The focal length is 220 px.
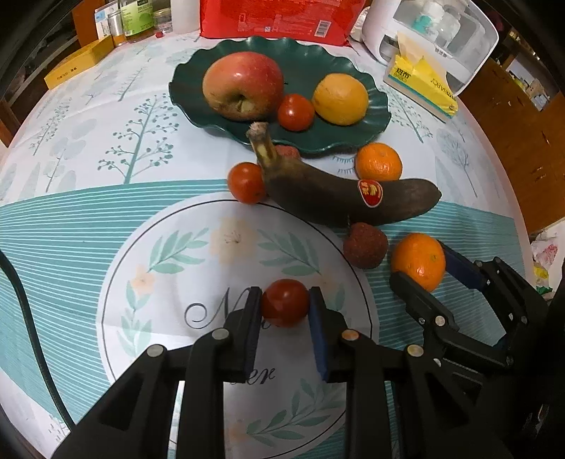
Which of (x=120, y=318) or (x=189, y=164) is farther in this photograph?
(x=189, y=164)

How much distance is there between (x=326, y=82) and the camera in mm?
153

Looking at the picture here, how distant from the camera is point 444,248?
0.134 m

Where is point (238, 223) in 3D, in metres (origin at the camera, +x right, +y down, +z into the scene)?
(-0.029, -0.011, 0.146)

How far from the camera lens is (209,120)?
5.87 inches

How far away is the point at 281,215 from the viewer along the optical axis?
0.501 ft

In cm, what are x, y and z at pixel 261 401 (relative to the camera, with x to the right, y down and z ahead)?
(-1.2, 10.4, 11.0)

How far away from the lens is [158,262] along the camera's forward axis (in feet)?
0.421

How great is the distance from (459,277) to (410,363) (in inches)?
4.59

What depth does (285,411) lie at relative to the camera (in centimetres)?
11.0

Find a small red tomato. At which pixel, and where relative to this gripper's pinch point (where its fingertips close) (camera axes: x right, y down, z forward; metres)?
[285,302], offset (0.002, -0.002, -0.022)

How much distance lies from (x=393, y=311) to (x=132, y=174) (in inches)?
9.27

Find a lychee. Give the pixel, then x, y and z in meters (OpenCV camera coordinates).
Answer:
(364, 245), at (0.052, 0.004, 0.128)

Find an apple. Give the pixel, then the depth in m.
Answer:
[244,84], 0.126 m

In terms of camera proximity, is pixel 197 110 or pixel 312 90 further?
pixel 312 90

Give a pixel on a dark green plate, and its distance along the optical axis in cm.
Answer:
(374,119), 18.3 cm

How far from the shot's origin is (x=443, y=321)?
92 millimetres

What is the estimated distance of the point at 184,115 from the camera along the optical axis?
171 mm

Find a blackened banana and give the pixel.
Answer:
(338,197)

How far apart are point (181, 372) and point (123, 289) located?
0.090 meters

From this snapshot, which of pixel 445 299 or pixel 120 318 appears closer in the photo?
pixel 120 318

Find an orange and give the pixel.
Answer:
[340, 99]

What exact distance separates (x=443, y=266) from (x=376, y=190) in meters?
0.075
